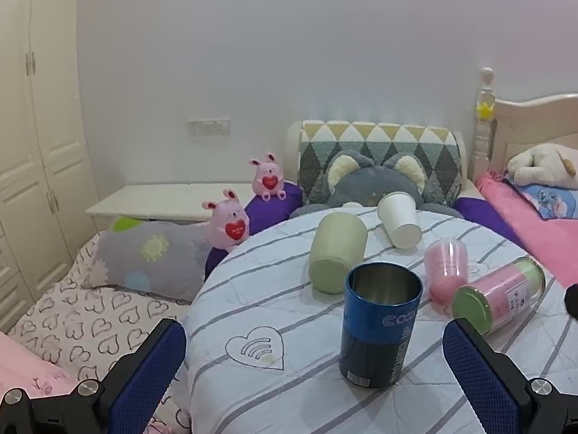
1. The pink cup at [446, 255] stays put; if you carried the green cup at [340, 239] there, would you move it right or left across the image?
Right.
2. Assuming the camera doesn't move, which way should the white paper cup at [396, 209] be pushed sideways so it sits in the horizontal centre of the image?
Left.
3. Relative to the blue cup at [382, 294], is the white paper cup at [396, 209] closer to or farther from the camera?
Farther.
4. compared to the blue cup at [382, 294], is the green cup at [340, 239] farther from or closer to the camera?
Farther.
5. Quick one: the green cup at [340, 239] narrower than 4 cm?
No.
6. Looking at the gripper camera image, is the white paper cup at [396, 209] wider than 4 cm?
Yes.
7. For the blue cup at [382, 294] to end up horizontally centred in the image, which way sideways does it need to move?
Left.
